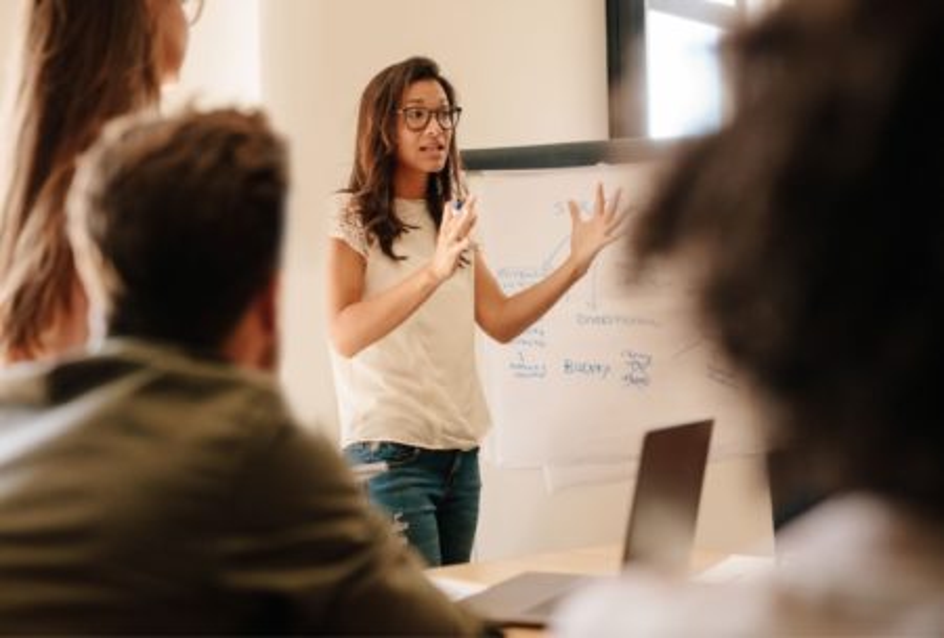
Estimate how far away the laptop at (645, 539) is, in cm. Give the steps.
Opposite edges: (491, 622), (712, 419)
Physical span ≈ 42.3 cm
Span in the image = √((712 - 491)² + (622 - 419)²) = 300 px
Focal length ≈ 1240 px
Depth = focal length · physical span / span in the image = 1240 · 42.3 / 300 = 174.8 cm
